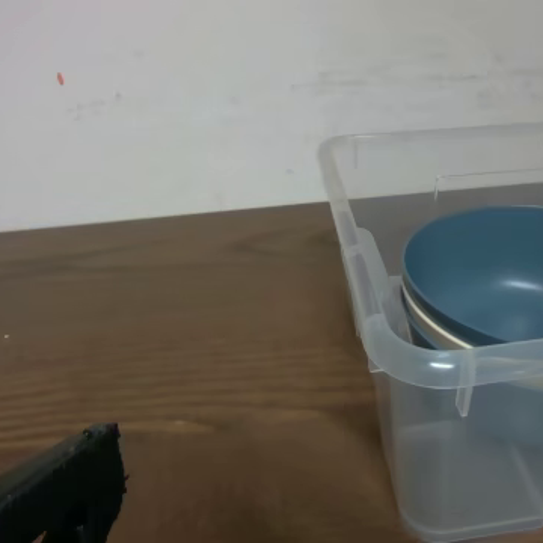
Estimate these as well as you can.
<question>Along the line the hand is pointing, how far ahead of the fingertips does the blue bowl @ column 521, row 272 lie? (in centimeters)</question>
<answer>24.6</answer>
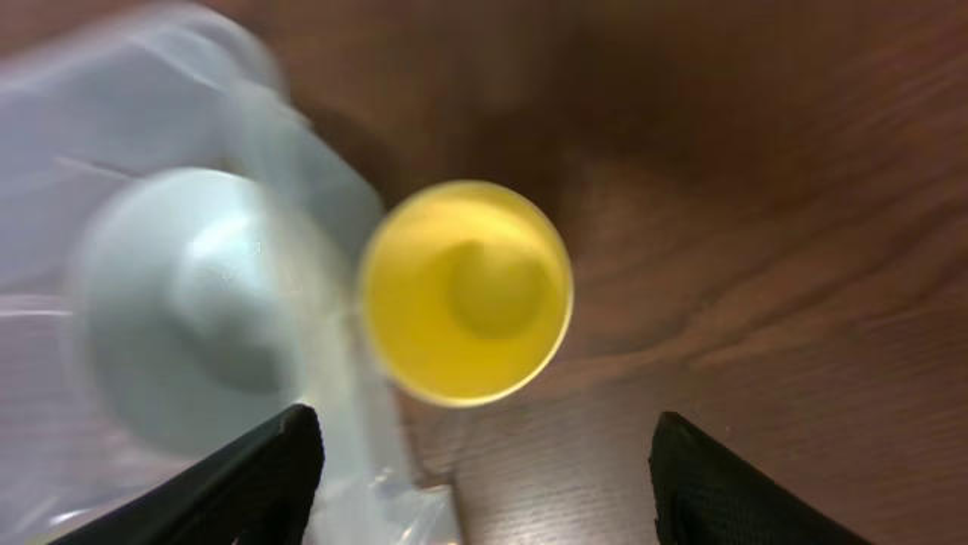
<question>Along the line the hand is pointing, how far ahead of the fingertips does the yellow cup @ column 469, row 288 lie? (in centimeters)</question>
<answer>14.8</answer>
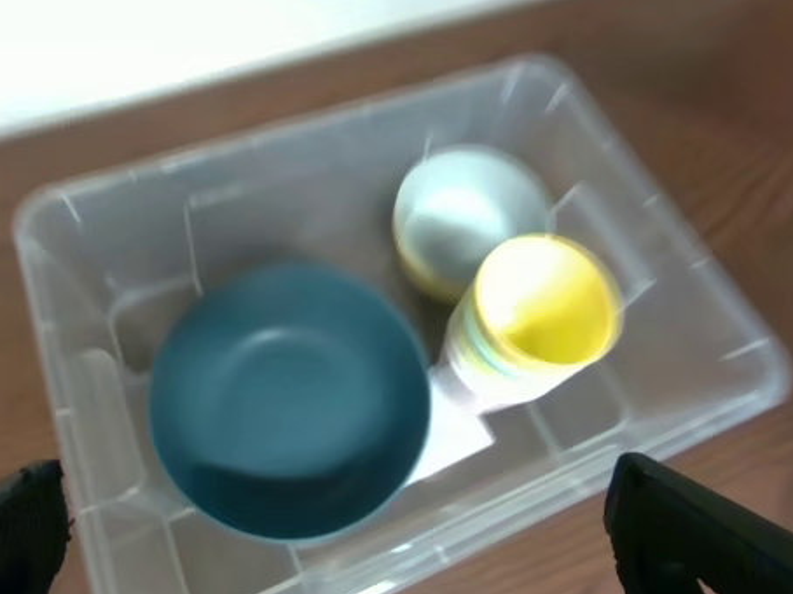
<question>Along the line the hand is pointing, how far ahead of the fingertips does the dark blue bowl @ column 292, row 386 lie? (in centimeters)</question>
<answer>25.0</answer>
